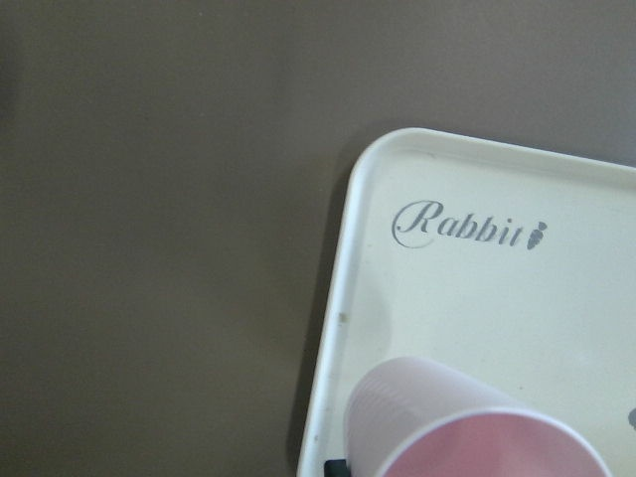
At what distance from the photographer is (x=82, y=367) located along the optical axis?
0.787 feet

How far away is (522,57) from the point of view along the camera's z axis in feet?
0.84

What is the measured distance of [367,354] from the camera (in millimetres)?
252

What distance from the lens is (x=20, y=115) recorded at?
9.18 inches

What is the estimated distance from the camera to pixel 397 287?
0.25 m

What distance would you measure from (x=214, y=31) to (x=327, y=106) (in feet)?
0.23

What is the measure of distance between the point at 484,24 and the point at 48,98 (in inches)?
9.24

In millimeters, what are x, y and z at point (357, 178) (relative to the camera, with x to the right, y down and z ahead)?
(20, -33, 241)

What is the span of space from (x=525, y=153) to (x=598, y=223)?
0.06 m

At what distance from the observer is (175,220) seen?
242mm

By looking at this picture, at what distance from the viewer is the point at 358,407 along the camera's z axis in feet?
0.73

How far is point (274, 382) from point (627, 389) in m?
0.20

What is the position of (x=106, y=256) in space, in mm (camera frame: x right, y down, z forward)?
(-109, 8, 239)

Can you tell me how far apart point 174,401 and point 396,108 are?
19.7 centimetres

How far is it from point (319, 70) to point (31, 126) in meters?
0.15

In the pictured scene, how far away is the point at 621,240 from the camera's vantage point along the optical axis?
264 mm

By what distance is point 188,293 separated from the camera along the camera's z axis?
0.24 m

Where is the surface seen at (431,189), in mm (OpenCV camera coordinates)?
(62, -28, 253)
